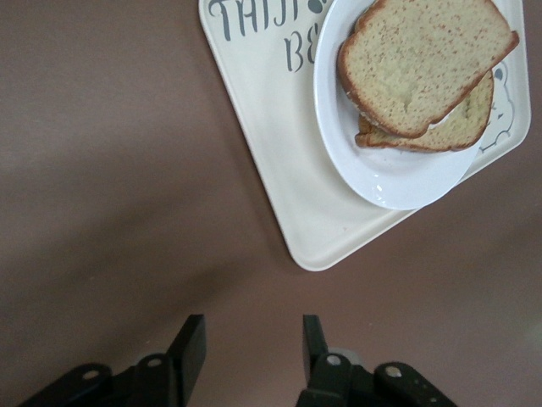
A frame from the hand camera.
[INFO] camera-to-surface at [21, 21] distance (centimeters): 20.3
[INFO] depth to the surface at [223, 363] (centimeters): 29.9
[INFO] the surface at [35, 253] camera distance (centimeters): 22.4
